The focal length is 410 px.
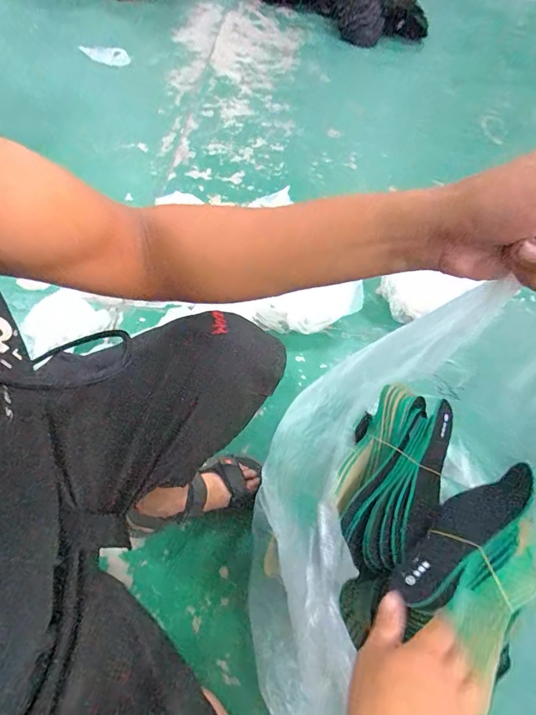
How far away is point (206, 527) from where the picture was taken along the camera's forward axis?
701 mm

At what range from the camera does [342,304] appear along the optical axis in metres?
0.902

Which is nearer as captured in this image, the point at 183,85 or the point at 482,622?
the point at 482,622

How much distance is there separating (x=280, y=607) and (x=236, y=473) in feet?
0.724

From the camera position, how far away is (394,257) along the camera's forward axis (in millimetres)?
260

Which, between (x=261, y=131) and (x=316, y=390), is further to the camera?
(x=261, y=131)

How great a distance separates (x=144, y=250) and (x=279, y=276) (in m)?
0.106

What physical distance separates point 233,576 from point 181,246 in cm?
57.7

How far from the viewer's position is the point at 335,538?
369 mm

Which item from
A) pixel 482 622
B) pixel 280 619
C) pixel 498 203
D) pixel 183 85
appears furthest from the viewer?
pixel 183 85

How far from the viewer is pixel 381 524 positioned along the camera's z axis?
0.557 meters

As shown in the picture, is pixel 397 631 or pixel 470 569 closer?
pixel 397 631

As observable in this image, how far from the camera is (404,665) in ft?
0.930

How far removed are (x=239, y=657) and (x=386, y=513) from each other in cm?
32.3

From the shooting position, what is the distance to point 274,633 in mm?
578

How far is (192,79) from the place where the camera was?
1.725 m

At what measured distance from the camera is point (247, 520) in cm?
69.6

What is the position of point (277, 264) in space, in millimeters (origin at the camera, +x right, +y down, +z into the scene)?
(7, -66, 292)

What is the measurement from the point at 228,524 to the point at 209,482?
0.079 meters

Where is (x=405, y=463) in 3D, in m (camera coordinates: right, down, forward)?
(0.201, 0.154, 0.594)

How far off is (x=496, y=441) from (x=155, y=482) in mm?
487

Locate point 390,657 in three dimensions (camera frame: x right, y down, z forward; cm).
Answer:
(8.6, 21.1, 28.8)

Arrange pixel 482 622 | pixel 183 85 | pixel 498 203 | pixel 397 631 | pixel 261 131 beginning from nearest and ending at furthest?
pixel 498 203 < pixel 397 631 < pixel 482 622 < pixel 261 131 < pixel 183 85
